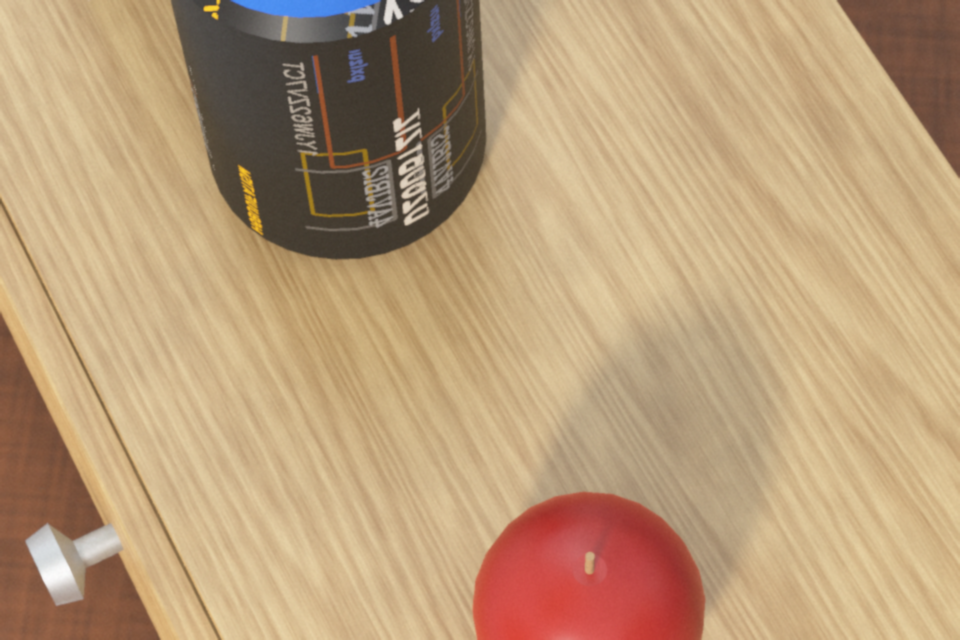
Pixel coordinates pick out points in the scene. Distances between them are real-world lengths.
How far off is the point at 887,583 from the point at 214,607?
198mm

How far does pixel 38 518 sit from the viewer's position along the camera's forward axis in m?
0.998

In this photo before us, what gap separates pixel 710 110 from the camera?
0.860 meters

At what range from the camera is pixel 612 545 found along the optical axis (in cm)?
73.2

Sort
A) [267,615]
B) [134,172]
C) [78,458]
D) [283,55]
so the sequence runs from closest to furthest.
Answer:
[283,55] → [267,615] → [134,172] → [78,458]

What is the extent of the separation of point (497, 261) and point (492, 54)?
0.250 feet

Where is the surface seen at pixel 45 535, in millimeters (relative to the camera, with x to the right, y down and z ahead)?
(-144, 71, 885)

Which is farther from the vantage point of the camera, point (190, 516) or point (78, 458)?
point (78, 458)

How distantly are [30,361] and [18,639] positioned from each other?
0.356 feet

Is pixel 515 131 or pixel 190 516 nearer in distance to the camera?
pixel 190 516

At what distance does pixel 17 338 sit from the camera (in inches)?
38.07

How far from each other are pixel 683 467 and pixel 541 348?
0.192 ft

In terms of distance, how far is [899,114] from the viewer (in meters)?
0.858

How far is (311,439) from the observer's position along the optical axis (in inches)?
32.01

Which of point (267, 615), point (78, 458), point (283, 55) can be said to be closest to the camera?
point (283, 55)

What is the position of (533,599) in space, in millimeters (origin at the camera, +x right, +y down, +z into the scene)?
(15, 76, 728)

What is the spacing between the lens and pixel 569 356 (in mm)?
823

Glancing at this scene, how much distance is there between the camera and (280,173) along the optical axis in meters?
0.790

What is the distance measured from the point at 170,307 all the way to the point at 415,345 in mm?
78

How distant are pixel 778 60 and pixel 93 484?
26.5 cm

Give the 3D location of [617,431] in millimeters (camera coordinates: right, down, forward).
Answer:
(42, 34, 811)

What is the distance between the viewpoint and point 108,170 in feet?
2.811
